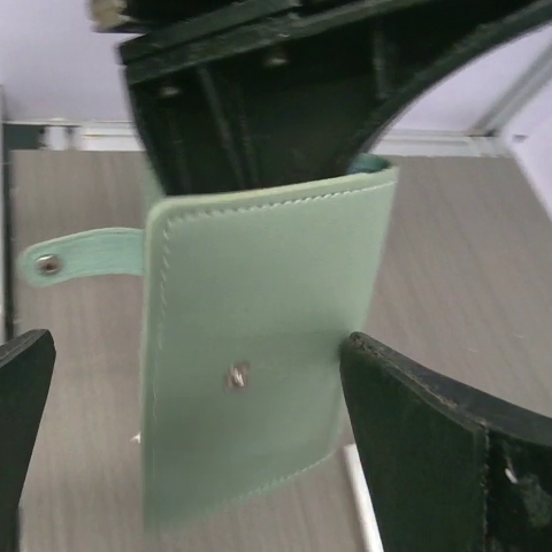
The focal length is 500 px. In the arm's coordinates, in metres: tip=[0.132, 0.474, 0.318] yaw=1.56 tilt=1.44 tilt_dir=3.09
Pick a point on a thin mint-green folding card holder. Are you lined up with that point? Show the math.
Thin mint-green folding card holder: at (257, 269)
Spot straight below the gripper: (110, 499)
Offset right in the picture ~ 0.006 m
Offset up in the picture ~ -0.002 m
Picture right, in the arm's axes = (cos(yaw), sin(yaw)) = (cos(1.56), sin(1.56)) = (0.011, 1.000)
Picture up, in the arm's axes = (-sin(yaw), cos(yaw)) = (-1.000, 0.011)
Move = offset right * picture right + offset up * picture up = 0.006 * (0.011, 1.000) + (-0.002) * (-1.000, 0.011) = (0.002, 0.006) m
Target = tip + move = (0.132, 0.474) + (0.002, 0.006) = (0.134, 0.480) m
Length of the move = sqrt(0.002**2 + 0.006**2) = 0.006 m
Lined up (within 0.02 m)? 0.006 < 0.02, so yes
